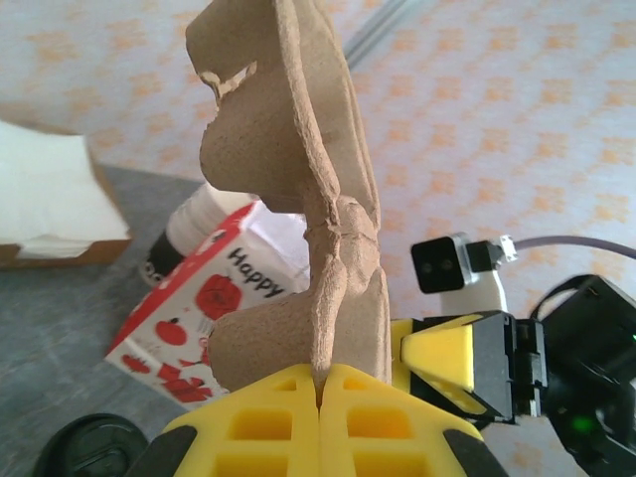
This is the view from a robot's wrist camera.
Input: Locate the cup carrier and estimate the distance from the camera (cm). Not visible? Then just say "null".
Output: <318, 229>, 10.7 centimetres
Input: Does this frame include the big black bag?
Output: no
